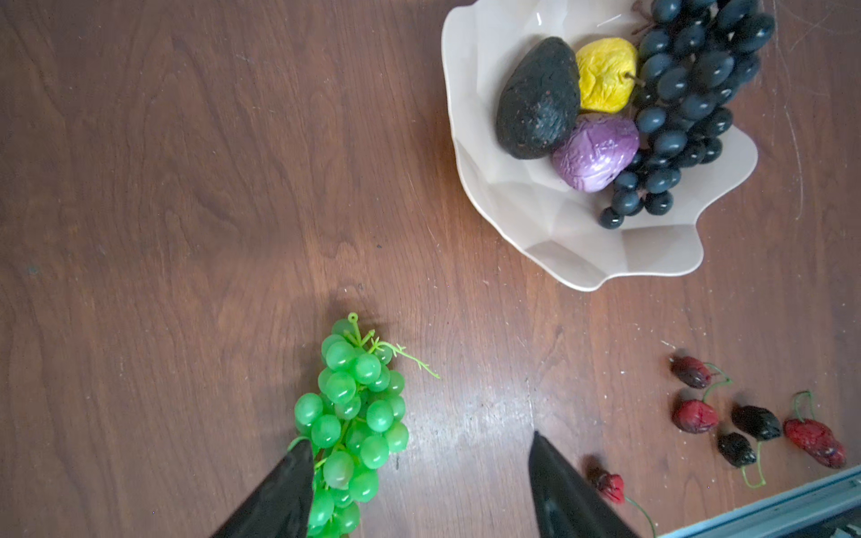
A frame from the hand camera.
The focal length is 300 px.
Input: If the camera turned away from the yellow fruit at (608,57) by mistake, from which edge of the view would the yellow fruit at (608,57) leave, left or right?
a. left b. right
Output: b
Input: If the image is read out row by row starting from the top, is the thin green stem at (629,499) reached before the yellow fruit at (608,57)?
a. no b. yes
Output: a
